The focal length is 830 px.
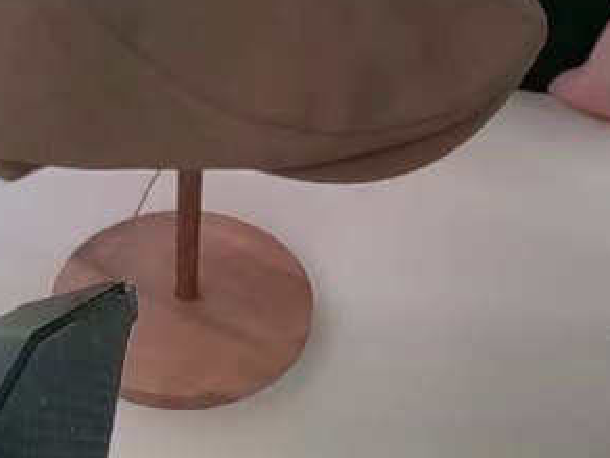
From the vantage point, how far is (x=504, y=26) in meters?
0.286

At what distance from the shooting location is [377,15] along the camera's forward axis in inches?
10.78

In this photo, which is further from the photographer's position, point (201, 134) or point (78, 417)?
point (201, 134)

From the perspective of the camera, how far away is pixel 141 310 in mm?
430

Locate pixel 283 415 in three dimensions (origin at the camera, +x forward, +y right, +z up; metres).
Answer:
(0.406, -0.011, -0.092)

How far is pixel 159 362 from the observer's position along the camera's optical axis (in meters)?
0.406

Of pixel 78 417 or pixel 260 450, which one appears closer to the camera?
pixel 78 417

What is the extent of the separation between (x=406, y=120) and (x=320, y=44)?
0.037m

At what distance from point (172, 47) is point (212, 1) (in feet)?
0.064

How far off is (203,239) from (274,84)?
0.727ft

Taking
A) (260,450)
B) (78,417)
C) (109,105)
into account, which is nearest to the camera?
(78,417)

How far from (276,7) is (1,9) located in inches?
3.43

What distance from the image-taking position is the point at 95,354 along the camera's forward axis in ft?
0.300

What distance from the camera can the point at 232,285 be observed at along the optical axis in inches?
17.79

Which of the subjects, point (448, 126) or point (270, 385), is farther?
point (270, 385)

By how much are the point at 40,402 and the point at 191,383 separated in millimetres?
331

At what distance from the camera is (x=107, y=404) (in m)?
0.098

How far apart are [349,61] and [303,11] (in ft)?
0.072

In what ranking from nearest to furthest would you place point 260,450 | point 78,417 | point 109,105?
1. point 78,417
2. point 109,105
3. point 260,450

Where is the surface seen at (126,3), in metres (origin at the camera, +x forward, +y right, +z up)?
(0.263, -0.056, 0.071)

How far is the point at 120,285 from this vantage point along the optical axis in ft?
0.346

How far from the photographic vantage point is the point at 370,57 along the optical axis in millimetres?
272

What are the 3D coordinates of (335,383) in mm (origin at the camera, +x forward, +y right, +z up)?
(425, 16, -80)
